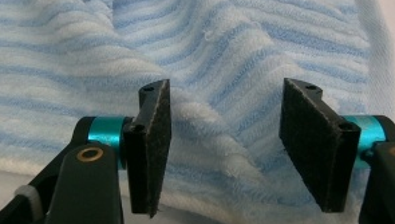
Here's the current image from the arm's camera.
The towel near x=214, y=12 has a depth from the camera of 14.8 centimeters.
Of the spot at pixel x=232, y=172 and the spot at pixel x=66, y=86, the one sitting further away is the spot at pixel x=66, y=86.
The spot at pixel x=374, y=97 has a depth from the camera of 13.2 centimeters.
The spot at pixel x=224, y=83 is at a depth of 12.9 centimeters.
